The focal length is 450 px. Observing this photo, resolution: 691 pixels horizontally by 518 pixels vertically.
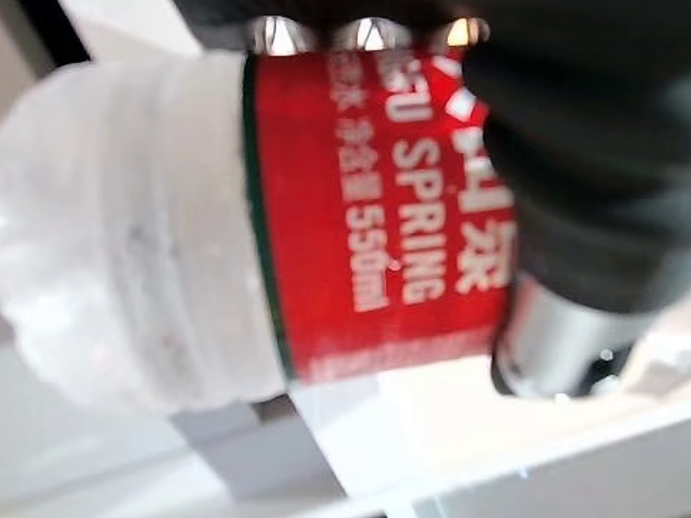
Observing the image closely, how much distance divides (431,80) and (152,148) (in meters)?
0.05

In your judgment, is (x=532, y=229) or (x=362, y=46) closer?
(x=532, y=229)

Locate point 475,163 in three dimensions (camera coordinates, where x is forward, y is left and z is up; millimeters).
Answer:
(74, -22, 16)

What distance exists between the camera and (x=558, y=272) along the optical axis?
6.5 centimetres

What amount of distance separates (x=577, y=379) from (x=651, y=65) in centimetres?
5.6

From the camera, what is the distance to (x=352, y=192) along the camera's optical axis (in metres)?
0.07

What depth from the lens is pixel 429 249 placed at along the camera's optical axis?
0.250 ft

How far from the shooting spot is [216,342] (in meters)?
0.08

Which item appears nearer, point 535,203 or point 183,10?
point 535,203

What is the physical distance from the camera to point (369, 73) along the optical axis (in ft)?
0.25

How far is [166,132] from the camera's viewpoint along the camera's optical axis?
0.250 feet

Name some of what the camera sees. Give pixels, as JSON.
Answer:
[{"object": "red label", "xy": [351, 209]}]

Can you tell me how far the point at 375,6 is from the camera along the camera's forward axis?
7.7 cm

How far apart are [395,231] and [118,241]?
0.143 ft

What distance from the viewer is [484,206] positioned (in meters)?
0.07

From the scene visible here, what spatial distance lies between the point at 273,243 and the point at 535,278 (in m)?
0.04

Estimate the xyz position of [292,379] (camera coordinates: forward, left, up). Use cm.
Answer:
(8.5, 1.0, -2.3)
